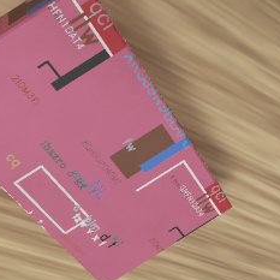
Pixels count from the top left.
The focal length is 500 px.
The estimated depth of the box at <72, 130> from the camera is 19.3 cm.
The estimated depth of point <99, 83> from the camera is 18.4 cm.
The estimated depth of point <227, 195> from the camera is 26.1 cm.
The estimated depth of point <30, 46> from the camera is 17.1 cm.
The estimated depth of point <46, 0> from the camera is 16.9 cm.
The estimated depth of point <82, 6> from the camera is 16.7 cm.
